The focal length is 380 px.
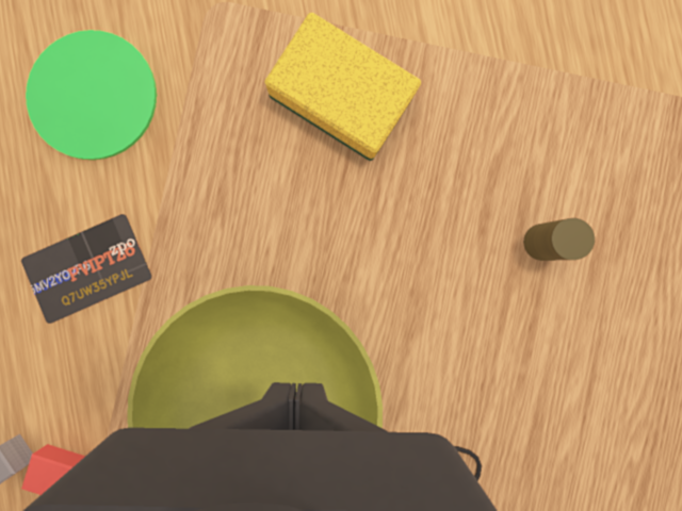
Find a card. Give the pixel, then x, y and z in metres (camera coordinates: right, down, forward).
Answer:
(86,268), at (-0.190, 0.010, 0.270)

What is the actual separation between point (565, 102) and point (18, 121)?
41.0 cm

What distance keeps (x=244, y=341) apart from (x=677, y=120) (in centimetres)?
35.6

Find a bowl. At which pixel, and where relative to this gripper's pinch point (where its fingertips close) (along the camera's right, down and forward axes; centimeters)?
(246, 357), offset (-5.0, 0.9, 11.3)

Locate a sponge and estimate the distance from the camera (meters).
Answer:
(341, 86), 0.260 meters

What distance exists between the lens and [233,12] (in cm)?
28.2

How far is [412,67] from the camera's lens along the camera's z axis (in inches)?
11.38

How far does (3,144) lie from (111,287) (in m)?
0.137

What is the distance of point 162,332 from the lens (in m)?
0.222

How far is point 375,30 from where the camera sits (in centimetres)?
28.9

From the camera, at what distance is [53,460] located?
25.1 cm

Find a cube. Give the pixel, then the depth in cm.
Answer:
(2, 462), 24.4 cm

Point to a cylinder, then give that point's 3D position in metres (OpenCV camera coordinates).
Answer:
(559, 240), at (0.140, -0.009, 0.256)

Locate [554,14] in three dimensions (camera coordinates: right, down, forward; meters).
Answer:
(0.158, -0.179, 0.297)

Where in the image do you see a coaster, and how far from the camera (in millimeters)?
[91,95], 271 millimeters

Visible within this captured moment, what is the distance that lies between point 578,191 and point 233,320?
268 millimetres

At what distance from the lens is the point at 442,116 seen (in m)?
0.289

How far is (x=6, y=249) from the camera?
0.269 meters

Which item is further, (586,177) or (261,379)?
(586,177)

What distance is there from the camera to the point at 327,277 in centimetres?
28.1

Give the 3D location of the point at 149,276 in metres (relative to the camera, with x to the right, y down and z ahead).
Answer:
(-0.143, 0.016, 0.273)
